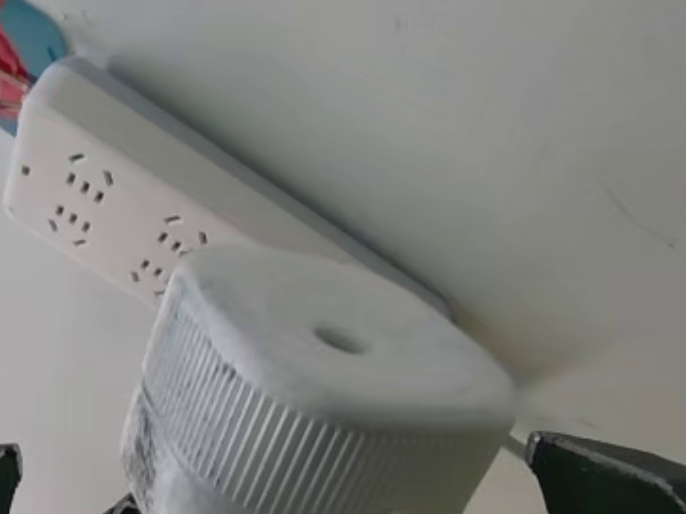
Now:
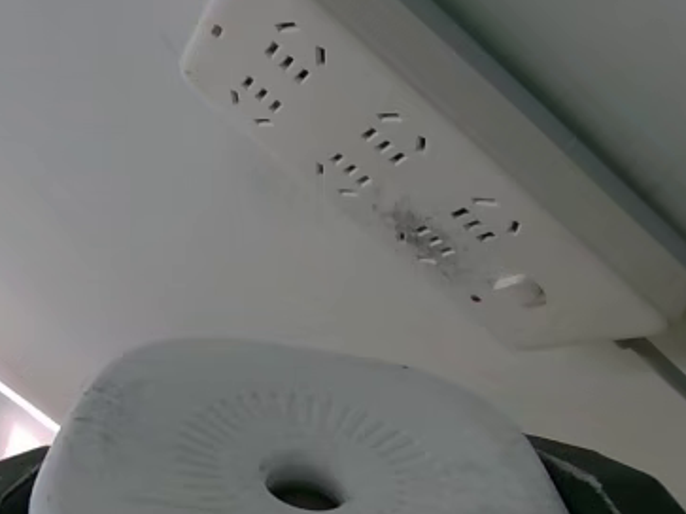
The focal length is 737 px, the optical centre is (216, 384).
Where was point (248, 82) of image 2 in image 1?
[60, 210]
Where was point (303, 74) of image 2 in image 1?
[100, 196]
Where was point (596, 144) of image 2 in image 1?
[342, 223]
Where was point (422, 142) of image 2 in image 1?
[203, 237]
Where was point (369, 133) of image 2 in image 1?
[163, 237]
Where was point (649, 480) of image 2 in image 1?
on the gripper
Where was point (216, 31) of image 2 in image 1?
[25, 170]
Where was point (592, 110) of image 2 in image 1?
[330, 197]
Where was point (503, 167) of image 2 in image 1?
[267, 246]
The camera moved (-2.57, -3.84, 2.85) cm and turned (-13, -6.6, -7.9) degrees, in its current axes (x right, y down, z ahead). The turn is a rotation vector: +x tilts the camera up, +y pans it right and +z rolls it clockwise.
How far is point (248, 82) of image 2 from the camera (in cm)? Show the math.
Same point in image 1: (60, 210)
Lens distortion: small
Corrected for the turn = (60, 210) rotated by (13, 6.6, 7.9) degrees = (176, 9)
Disparity in y = 9 − 82 = -73 px
Pixels from centre = 9 − 384 = -375 px
Depth = (focal length × move down − pixels from centre × move ahead) / disparity = (737 × (-3.84) − (-375) × 2.85) / (-73) = (-2830.08 − (-1068.75)) / (-73) = -1761.33 / (-73) = 24.1 cm
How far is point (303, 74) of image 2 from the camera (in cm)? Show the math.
Same point in image 1: (100, 196)
Lens distortion: small
Corrected for the turn = (100, 196) rotated by (13, 6.6, 7.9) degrees = (220, -3)
Disparity in x = 220 − 303 = -83 px
Pixels from centre = 220 − 216 = 4 px
Depth = (focal length × move right − pixels from centre × move ahead) / disparity = (737 × (-2.57) − 4 × 2.85) / (-83) = (-1894.09 − 11.4) / (-83) = -1905.49 / (-83) = 23.0 cm
